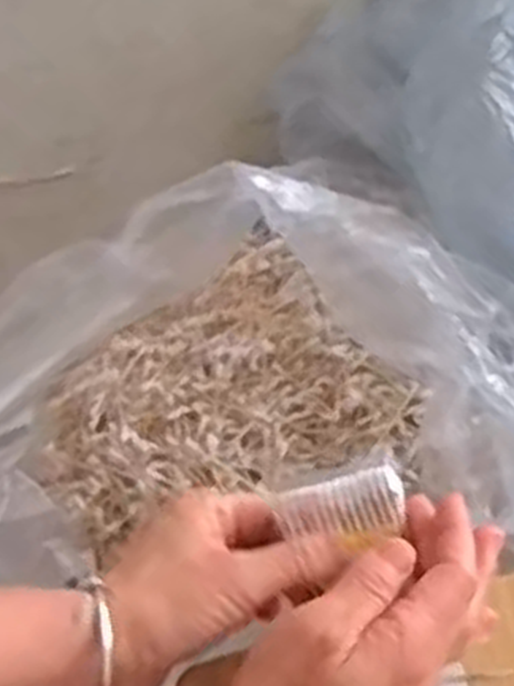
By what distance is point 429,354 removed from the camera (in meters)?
0.793

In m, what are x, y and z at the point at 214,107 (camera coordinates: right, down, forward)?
(-0.039, -0.222, 1.082)

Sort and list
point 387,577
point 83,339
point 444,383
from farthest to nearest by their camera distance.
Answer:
point 83,339, point 444,383, point 387,577

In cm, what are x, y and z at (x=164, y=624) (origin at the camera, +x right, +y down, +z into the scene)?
(-3.4, 10.4, 42.3)

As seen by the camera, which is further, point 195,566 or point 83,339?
point 83,339

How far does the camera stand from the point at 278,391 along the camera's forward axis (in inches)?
34.39

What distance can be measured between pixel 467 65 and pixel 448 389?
9.60 inches

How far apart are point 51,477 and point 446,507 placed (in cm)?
50.4

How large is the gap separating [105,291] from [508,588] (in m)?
0.516

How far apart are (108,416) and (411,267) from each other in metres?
0.265

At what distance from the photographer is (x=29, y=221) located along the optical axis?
3.492 feet

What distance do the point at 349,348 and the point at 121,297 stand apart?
193 millimetres

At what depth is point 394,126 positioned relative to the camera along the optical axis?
997 millimetres

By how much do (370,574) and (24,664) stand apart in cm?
12.8

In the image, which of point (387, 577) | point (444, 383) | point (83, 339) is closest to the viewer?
point (387, 577)

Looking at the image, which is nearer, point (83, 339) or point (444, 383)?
point (444, 383)

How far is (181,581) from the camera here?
43.3cm

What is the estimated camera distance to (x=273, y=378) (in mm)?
880

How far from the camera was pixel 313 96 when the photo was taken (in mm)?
1026

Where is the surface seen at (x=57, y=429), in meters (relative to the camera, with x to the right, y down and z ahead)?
(-0.156, 0.068, 0.911)

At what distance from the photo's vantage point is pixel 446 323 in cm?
77.1

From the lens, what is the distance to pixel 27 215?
1.067m
